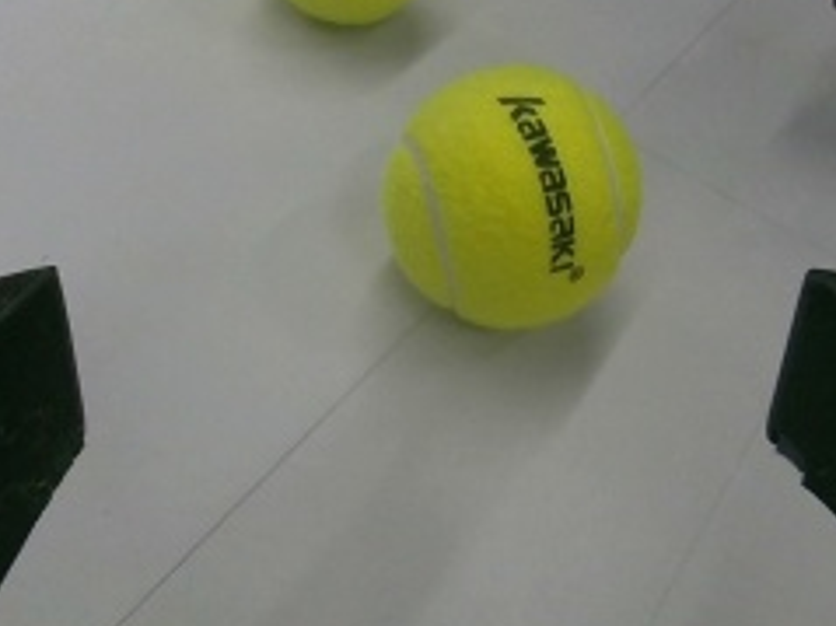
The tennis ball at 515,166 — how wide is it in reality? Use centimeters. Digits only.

6.1

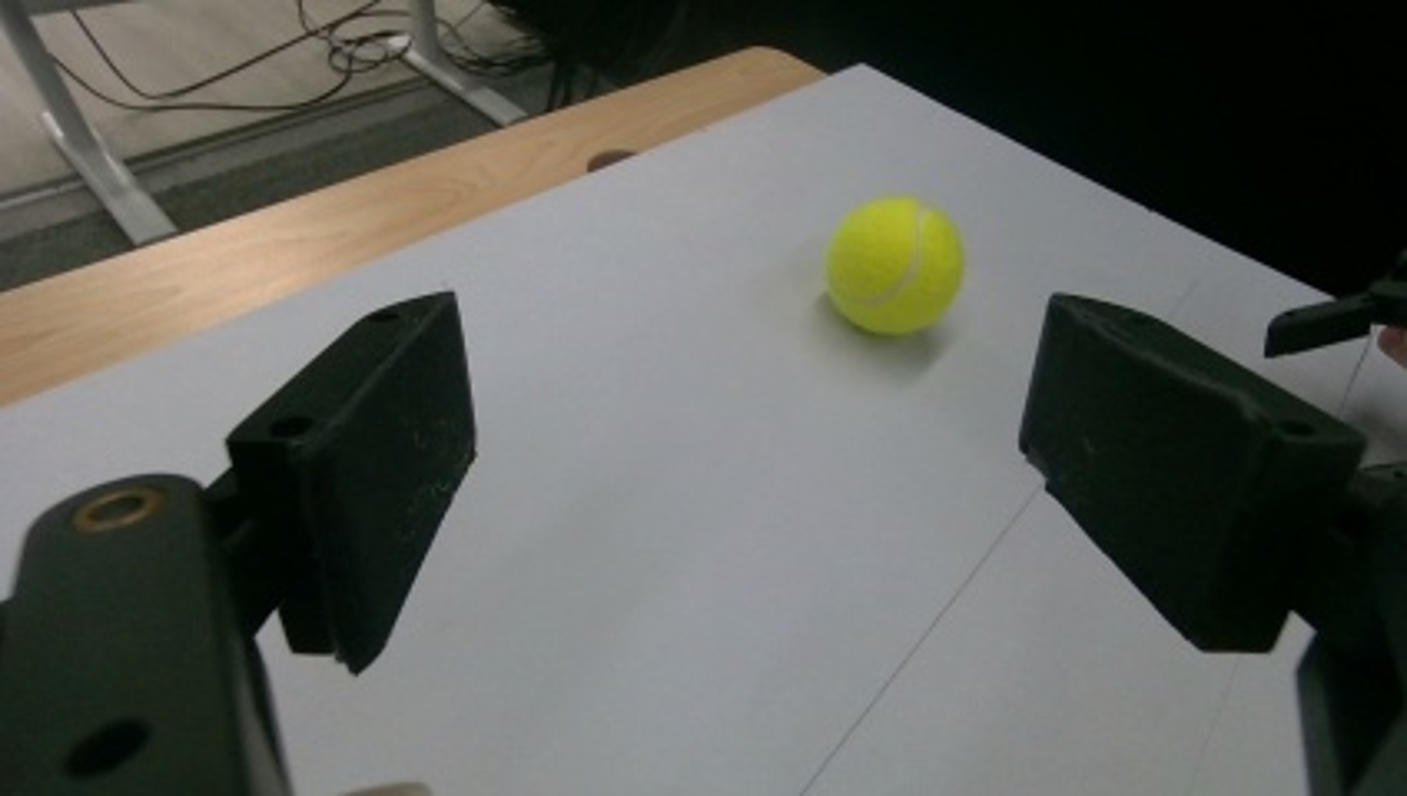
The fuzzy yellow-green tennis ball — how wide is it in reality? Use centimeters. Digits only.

6.3

